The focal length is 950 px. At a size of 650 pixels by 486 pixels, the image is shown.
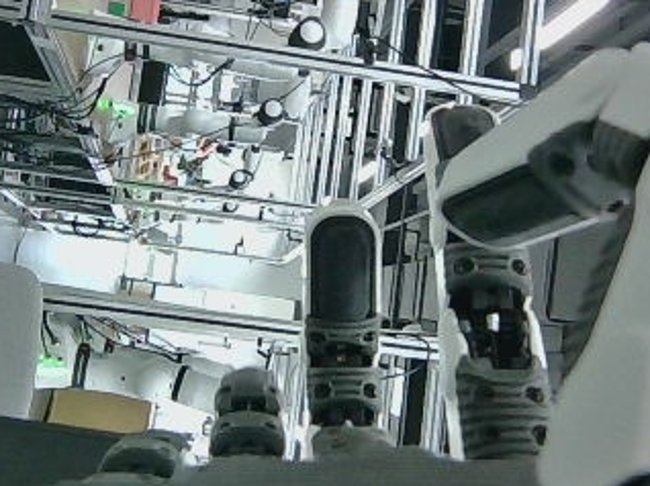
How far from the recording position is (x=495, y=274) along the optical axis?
7.77 inches

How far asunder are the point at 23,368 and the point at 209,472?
1805mm

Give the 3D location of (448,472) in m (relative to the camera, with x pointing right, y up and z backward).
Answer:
(0.015, -0.028, -0.119)

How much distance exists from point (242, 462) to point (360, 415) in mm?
109

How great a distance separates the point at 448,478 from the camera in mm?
117

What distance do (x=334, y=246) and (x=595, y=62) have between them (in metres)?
0.120

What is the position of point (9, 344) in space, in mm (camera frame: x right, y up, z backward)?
(-612, -196, -1816)

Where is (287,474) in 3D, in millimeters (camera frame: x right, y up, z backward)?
(-5, -28, -115)

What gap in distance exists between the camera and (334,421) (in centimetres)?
22.6

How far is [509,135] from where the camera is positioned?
144 millimetres

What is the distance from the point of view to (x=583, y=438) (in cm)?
9.8

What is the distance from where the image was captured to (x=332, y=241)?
24.0 cm

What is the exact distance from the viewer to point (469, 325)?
196 millimetres

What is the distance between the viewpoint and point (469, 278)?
19.5cm

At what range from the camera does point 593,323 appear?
0.343ft
